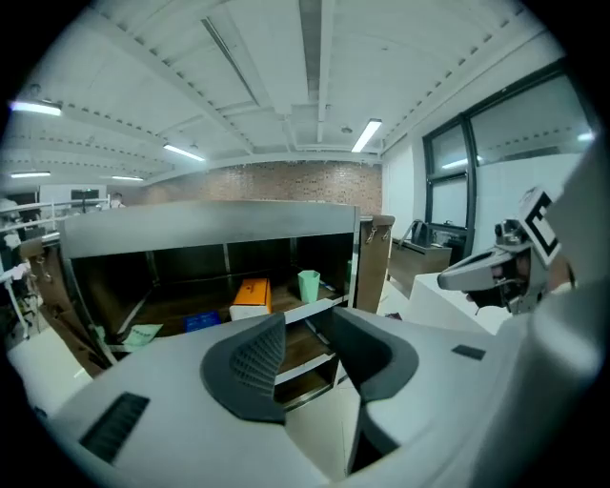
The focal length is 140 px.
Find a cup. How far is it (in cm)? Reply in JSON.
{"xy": [309, 285], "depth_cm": 42.3}
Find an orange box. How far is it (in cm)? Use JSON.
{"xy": [252, 294], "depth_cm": 34.6}
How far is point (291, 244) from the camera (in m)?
0.797
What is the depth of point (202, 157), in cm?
266.2
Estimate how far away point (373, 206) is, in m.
3.606
